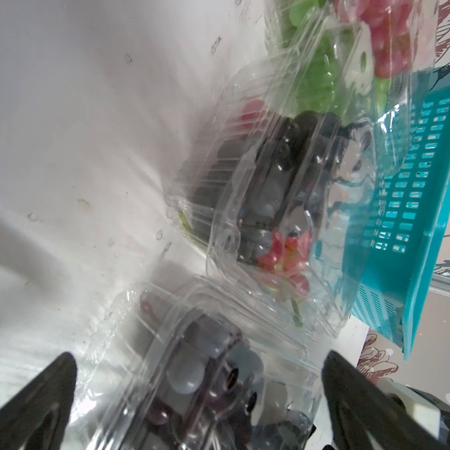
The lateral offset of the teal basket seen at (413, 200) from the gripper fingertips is 200 mm right.
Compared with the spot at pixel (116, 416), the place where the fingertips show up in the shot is higher.
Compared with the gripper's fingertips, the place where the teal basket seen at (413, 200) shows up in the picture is higher.
